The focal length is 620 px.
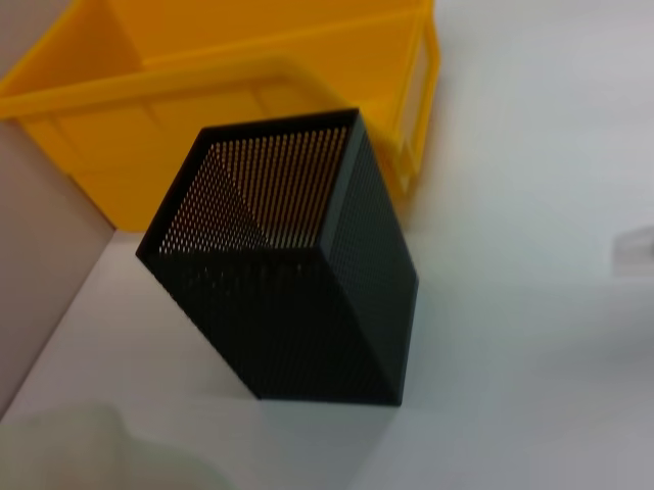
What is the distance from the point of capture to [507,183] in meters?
0.34

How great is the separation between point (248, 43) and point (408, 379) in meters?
0.26

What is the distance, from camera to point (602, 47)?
391 mm

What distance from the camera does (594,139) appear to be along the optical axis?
340 millimetres

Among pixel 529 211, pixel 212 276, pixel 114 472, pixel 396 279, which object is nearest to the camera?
pixel 212 276

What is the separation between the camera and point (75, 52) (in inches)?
15.17

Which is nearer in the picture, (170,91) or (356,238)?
(356,238)

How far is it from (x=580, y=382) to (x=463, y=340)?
2.02 inches

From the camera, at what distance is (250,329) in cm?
24.3

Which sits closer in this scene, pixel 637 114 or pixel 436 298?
pixel 436 298

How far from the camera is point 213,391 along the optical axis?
0.31 metres

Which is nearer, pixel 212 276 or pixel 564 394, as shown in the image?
pixel 212 276

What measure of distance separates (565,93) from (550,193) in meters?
0.09

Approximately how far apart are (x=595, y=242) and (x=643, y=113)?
0.314 ft

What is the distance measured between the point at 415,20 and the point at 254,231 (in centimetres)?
17.2

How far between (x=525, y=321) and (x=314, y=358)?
98mm

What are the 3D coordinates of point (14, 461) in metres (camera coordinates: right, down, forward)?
(-0.126, 0.089, 0.260)

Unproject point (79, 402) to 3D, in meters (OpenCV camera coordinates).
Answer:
(-0.128, 0.083, 0.335)

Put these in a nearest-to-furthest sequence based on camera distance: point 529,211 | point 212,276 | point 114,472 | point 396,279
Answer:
point 212,276, point 114,472, point 396,279, point 529,211

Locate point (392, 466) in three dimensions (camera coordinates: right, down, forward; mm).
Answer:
(30, 89, 254)

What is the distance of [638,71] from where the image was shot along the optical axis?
1.197 ft

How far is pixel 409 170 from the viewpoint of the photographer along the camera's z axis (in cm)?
31.5

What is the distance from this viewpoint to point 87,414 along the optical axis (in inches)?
10.00
